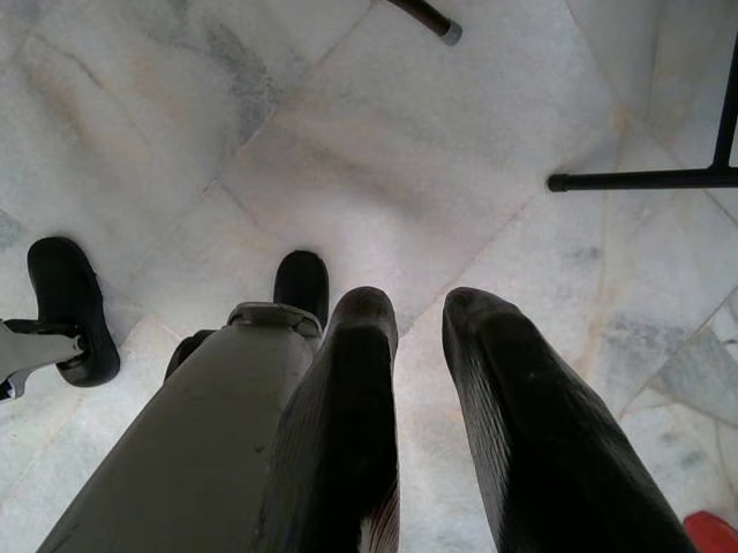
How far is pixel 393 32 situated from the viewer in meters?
0.62

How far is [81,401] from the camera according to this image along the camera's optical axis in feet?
2.08

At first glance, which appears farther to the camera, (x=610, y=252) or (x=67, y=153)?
(x=610, y=252)

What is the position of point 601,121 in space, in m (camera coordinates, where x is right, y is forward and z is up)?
(0.323, 0.654, 0.210)

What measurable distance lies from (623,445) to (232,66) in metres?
0.66

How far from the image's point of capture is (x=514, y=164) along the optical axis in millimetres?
649

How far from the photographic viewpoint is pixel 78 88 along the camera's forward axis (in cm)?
59.9

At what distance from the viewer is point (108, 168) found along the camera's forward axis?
1.998 ft

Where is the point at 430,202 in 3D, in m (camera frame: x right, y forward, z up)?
(0.082, 0.644, 0.095)

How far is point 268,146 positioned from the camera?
2.036 feet

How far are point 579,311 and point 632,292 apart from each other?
0.282 ft

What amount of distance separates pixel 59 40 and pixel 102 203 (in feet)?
0.69

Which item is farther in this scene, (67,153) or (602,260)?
(602,260)

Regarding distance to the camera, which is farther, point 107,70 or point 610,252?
point 610,252

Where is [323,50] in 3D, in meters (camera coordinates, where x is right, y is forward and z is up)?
(-0.063, 0.614, 0.292)

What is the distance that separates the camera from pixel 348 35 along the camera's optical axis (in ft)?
2.02

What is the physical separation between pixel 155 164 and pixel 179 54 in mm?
145

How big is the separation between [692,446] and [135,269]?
0.87 metres

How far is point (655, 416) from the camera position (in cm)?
71.6

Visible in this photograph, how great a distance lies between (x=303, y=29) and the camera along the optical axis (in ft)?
2.00

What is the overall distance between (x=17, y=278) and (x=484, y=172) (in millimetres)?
642
